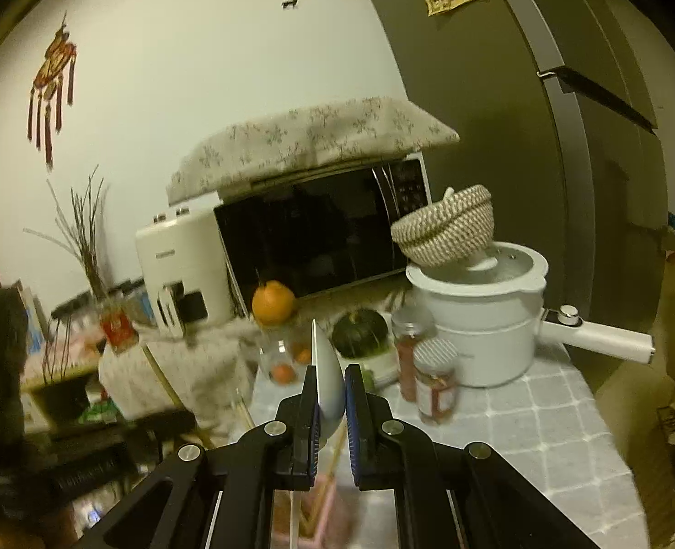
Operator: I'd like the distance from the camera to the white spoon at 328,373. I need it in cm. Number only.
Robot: 10.7
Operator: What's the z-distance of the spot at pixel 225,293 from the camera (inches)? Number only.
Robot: 25.7
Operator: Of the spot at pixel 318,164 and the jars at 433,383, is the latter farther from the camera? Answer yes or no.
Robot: no
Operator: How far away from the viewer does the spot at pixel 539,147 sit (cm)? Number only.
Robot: 40.4
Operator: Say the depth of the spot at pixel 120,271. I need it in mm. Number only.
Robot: 768
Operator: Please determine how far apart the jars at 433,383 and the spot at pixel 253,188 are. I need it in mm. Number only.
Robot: 461
